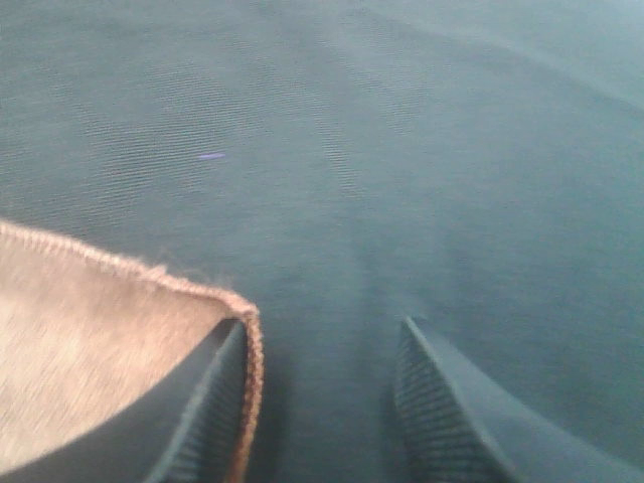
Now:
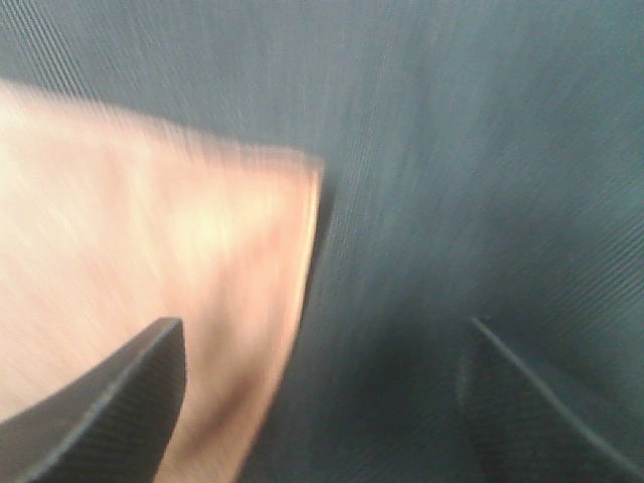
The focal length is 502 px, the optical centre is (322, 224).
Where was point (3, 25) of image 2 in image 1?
out of view
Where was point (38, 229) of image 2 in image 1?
out of view
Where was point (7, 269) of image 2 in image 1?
out of view
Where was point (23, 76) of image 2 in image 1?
out of view
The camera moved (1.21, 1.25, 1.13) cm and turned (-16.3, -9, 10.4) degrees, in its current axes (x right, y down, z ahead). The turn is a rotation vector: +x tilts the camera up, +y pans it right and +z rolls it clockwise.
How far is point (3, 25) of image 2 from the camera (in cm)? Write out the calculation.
Match in image 1: out of view, so can't triangulate
Depth ≈ 20.1 cm
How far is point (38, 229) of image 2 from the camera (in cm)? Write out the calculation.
Match in image 1: out of view, so can't triangulate
Depth ≈ 17.4 cm
